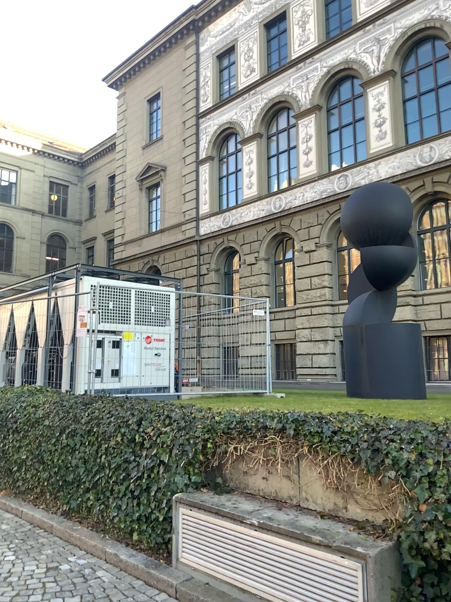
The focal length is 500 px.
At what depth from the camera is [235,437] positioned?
12.7 ft

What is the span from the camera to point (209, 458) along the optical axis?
396 centimetres

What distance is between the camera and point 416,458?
109 inches

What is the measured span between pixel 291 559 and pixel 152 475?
156 cm

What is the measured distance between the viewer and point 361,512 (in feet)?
10.0

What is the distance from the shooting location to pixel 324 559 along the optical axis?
2816mm

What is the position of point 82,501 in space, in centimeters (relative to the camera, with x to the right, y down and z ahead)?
(-141, 204, 493)

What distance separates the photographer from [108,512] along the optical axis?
456 cm

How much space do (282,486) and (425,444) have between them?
3.90 ft

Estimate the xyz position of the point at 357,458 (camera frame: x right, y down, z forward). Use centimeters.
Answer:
(82, 101, 308)

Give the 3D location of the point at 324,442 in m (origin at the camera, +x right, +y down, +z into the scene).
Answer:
(0.66, 0.97, 3.29)

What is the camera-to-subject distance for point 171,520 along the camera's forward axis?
3873 millimetres

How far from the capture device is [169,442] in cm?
427

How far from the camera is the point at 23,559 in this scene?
13.2 feet
